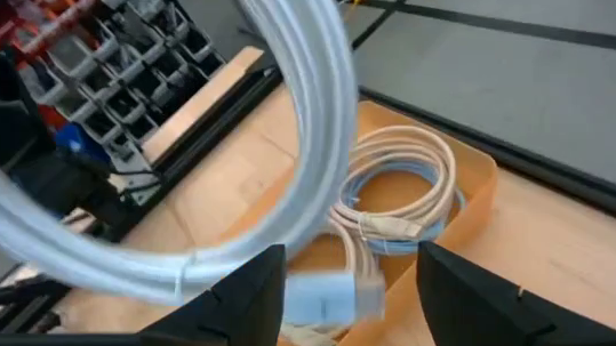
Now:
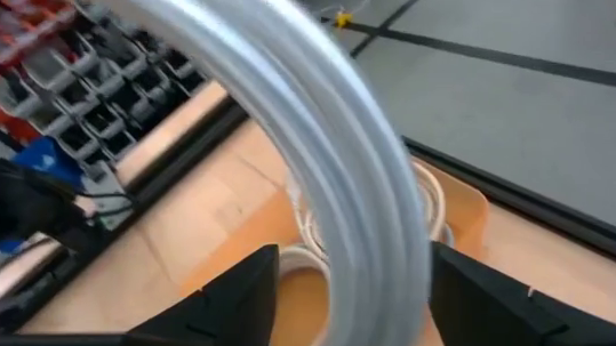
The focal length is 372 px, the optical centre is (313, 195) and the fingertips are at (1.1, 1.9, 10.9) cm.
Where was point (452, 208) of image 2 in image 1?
[462, 173]
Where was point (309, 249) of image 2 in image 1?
[329, 215]
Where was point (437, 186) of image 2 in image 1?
[448, 152]
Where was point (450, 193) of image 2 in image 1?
[461, 158]
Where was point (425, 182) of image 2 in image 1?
[436, 148]
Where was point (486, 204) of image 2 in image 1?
[496, 169]
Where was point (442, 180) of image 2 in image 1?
[454, 146]
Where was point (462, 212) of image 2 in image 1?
[472, 177]
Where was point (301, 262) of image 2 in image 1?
[320, 227]
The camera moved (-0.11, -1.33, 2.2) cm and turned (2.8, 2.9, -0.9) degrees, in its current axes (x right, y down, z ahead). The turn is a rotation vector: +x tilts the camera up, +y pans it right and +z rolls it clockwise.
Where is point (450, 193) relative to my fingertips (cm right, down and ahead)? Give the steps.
Match in image 1: (461, 158)
Lens distortion: small
Without the rotation = (461, 158) rotated by (-2.8, -2.9, 0.9) degrees = (440, 179)
Disparity in y = 179 - 193 = -14 px
Pixels from centre = 179 - 195 = -16 px
Depth = (focal length × move down - pixels from centre × move ahead) / disparity = (372 × (-1.33) - (-16) × 2.2) / (-14) = (-494.76 - (-35.2)) / (-14) = -459.56 / (-14) = 32.8 cm
Right of the camera = (x - centre x) × depth / focal length = (450 - 313) × 32.8 / 372 = 12.1 cm
Down from the camera = (y - centre y) × depth / focal length = (193 - 195) × 32.8 / 372 = -0.2 cm
Offset = (right, down, depth) - fingertips = (12.1, -0.2, 32.8) - (1.1, 1.9, 10.9) = (11.0, -2.1, 21.9) cm
Between the fingers? no
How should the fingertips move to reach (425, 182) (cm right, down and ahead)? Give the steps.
Match in image 1: (436, 148)
Lens distortion: small
Without the rotation = (436, 148) rotated by (-2.8, -2.9, 0.9) degrees = (415, 169)
Disparity in y = 169 - 182 = -13 px
Pixels from centre = 169 - 195 = -26 px
Depth = (focal length × move down - pixels from centre × move ahead) / disparity = (372 × (-1.33) - (-26) × 2.2) / (-13) = (-494.76 - (-57.2)) / (-13) = -437.56 / (-13) = 33.7 cm
Right of the camera = (x - centre x) × depth / focal length = (425 - 313) × 33.7 / 372 = 10.1 cm
Down from the camera = (y - centre y) × depth / focal length = (182 - 195) × 33.7 / 372 = -1.2 cm
Offset = (right, down, depth) - fingertips = (10.1, -1.2, 33.7) - (1.1, 1.9, 10.9) = (9.0, -3.1, 22.8) cm
Between the fingers? no
